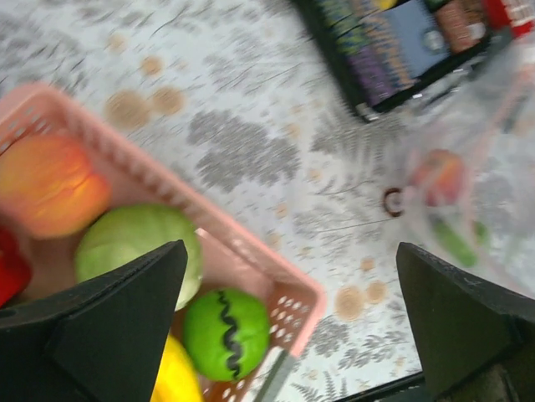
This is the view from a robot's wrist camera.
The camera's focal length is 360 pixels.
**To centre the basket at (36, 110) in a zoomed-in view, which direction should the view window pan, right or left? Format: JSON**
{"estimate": "left"}

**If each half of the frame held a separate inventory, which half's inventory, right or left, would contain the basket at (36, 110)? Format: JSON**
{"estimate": "left"}

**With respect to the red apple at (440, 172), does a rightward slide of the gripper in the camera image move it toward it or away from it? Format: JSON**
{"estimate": "toward it"}

